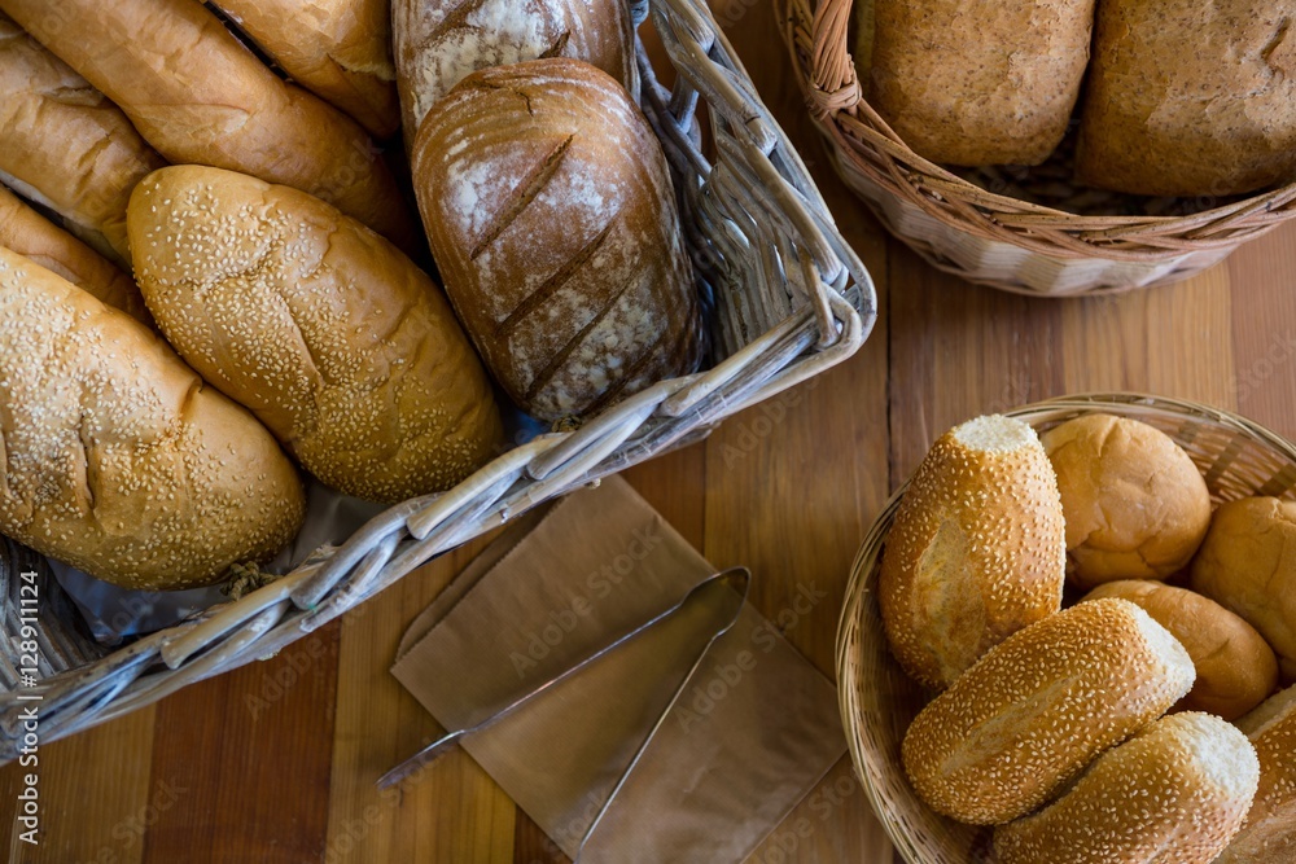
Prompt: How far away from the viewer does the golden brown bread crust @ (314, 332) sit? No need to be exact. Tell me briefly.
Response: Depth: 858 mm.

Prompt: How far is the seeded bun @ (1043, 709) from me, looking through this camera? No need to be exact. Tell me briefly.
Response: It's 809 mm away.

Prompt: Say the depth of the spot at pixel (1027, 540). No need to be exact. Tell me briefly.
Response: Roughly 832 mm from the viewpoint.

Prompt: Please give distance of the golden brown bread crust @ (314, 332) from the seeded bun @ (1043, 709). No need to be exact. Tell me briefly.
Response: Estimated: 452 mm.

